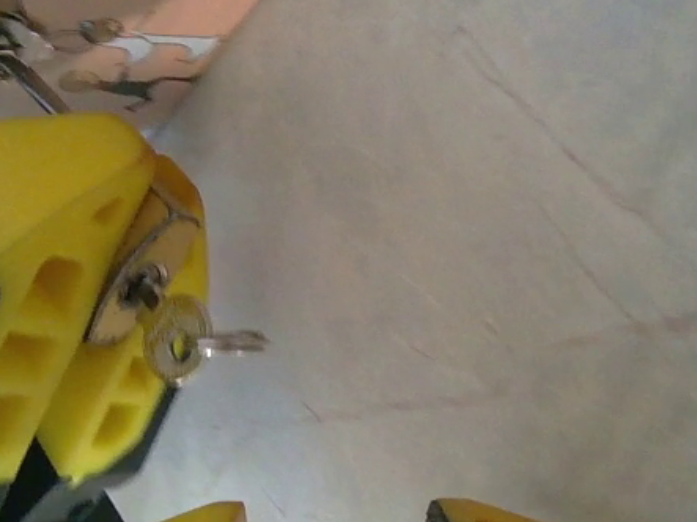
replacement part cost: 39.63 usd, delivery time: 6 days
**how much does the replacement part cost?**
the replacement part costs 39.63 usd.

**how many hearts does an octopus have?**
three hearts

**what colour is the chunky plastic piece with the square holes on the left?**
it's bright yellow.

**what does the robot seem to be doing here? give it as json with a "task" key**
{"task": "handling a lock with keys"}

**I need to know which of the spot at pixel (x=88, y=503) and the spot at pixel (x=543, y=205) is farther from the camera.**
The spot at pixel (x=88, y=503).

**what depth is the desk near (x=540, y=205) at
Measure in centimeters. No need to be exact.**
Approximately 9 cm.

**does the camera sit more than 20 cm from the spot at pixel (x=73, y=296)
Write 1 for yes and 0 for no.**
0

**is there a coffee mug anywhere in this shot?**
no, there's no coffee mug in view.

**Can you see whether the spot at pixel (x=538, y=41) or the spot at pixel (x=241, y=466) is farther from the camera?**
The spot at pixel (x=241, y=466).

